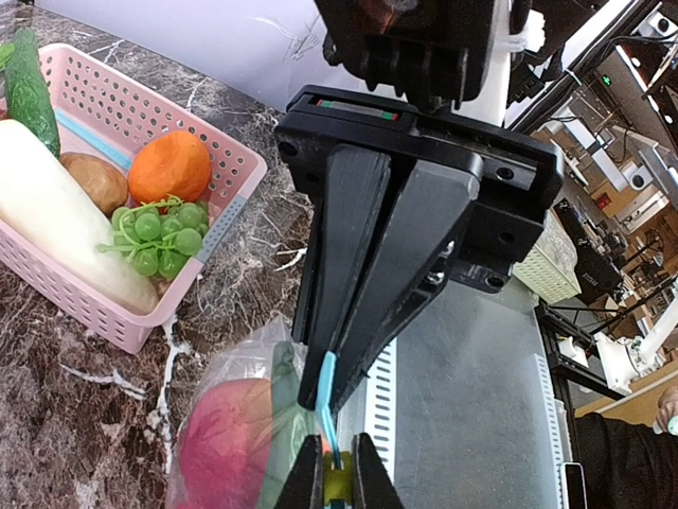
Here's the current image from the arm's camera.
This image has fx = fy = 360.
[INFO] the radish located at [53, 227] distance from lens (cm): 19.0
[INFO] the surface at [41, 429] depth value (cm): 17.8
[INFO] more remote of the surface at [500, 463] and the zipper located at [326, 383]: surface at [500, 463]
